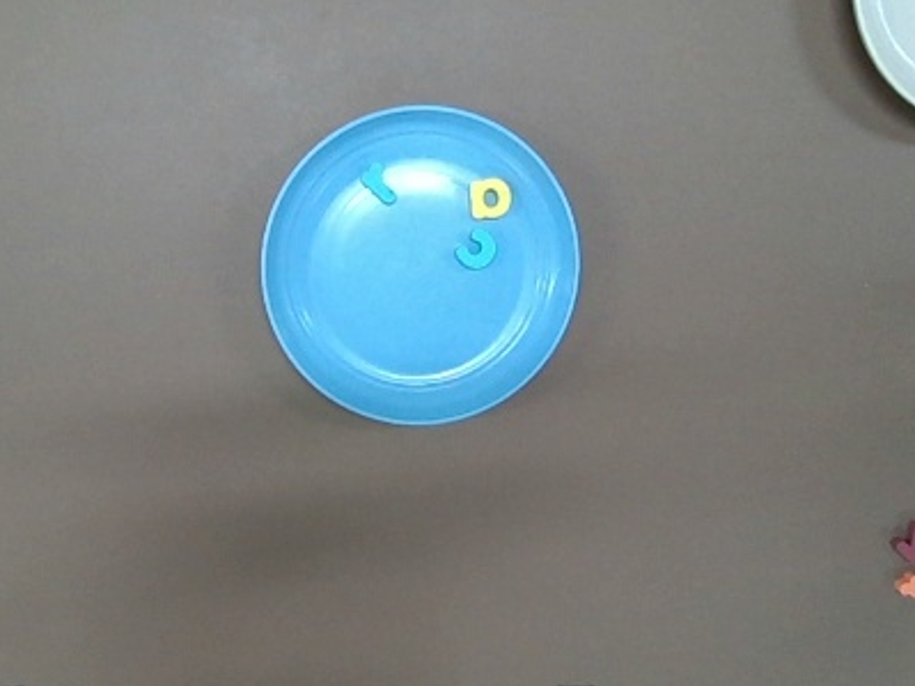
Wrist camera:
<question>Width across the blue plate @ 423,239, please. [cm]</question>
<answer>19.7 cm.</answer>
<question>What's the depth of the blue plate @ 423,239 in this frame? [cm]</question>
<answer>56.4 cm.</answer>
